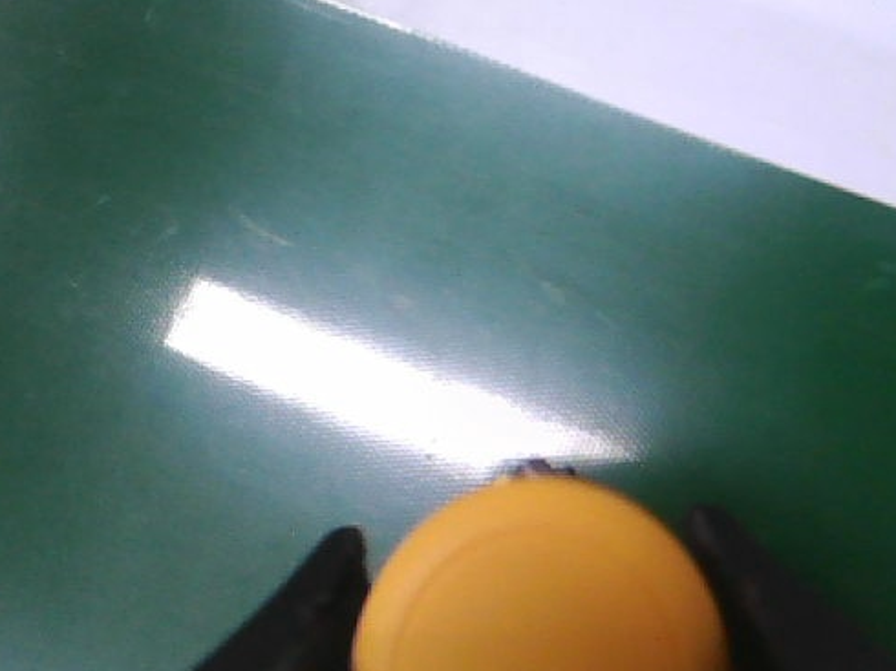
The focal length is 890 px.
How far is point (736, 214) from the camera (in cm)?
17.2
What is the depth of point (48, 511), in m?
0.17
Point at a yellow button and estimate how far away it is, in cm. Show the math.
Pixel: (544, 648)
Edge pixels: (357, 639), (725, 639)
Size in the image = 725 − 357 = 368 px
Physical size ≈ 4.0 cm
Depth = focal length × physical size ÷ size in the image = 890 × 4.0 ÷ 368 = 9.7 cm
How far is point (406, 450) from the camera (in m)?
0.17
